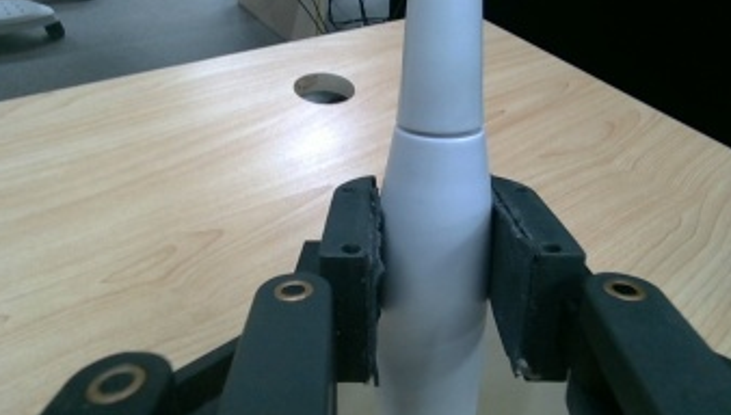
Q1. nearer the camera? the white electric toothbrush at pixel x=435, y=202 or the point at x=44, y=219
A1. The closer one is the white electric toothbrush at pixel x=435, y=202.

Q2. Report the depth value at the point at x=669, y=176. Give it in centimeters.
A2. Close to 34 centimeters.

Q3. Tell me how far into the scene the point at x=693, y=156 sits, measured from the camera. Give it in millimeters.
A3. 362 millimeters from the camera.

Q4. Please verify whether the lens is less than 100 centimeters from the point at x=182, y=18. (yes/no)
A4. no

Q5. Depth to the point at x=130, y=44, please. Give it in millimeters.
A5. The camera is 1546 millimeters from the point at x=130, y=44.

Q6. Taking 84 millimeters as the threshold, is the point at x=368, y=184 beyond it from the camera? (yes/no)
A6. yes

